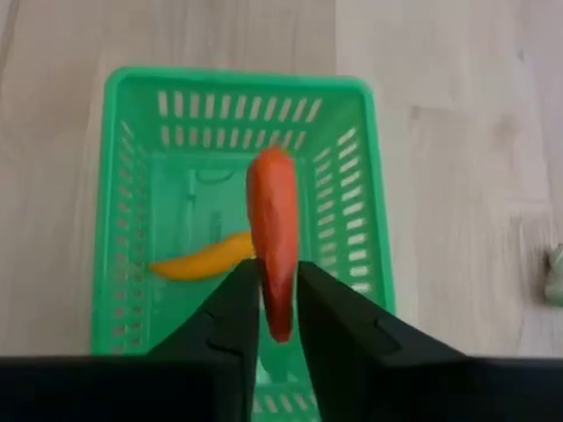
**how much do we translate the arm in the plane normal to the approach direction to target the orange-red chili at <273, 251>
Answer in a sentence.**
Translate 0.00 m to the left and 0.01 m up.

